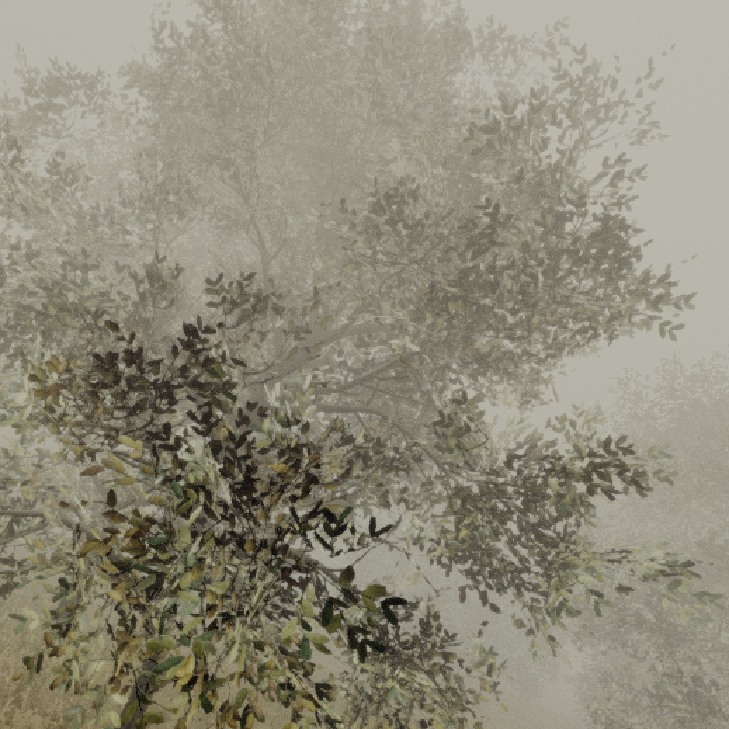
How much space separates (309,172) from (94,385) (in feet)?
27.4

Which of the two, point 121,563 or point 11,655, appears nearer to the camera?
point 121,563

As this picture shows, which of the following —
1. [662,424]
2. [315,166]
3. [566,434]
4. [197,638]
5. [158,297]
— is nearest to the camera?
[197,638]

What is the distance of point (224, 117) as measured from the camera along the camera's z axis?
7498mm

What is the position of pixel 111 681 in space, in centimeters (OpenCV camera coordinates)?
(-238, 299, 401)

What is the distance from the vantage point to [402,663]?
7.43 metres

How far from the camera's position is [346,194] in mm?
10324

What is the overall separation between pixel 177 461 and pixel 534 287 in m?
4.48

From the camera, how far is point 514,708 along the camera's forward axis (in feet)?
98.4

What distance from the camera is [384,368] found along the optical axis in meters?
8.16

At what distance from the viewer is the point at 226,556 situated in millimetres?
2910

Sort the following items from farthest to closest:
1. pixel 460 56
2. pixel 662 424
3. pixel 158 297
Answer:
pixel 662 424 → pixel 460 56 → pixel 158 297

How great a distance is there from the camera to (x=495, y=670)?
7.60 metres

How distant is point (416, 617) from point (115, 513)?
107 ft

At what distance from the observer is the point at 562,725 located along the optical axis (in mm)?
30224

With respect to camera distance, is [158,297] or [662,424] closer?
[158,297]

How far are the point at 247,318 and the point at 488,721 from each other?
23.1 meters

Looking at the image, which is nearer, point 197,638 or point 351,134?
point 197,638

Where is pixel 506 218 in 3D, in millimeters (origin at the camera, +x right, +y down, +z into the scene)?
(1614, -1676, 5337)

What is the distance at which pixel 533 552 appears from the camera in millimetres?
6889

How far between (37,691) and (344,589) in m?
7.16

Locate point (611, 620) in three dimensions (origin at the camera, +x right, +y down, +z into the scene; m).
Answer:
(9.34, 9.75, 17.49)

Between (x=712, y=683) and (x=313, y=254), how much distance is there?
45.7 ft
